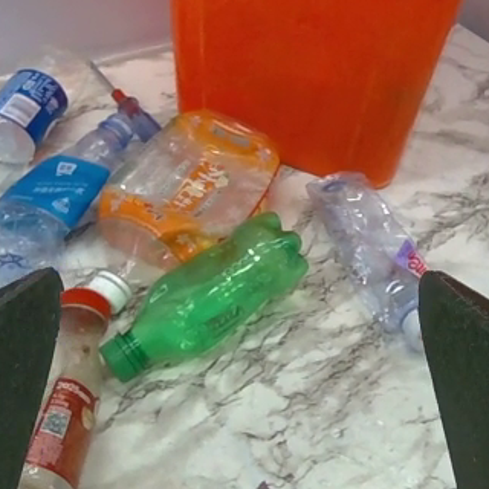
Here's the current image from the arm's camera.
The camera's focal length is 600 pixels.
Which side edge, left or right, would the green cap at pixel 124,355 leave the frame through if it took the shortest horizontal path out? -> Left
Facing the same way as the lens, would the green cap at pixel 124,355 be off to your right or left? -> Left
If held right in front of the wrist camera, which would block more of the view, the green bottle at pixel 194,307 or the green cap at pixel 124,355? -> The green bottle
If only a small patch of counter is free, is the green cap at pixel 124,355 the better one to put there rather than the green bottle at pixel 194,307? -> Yes
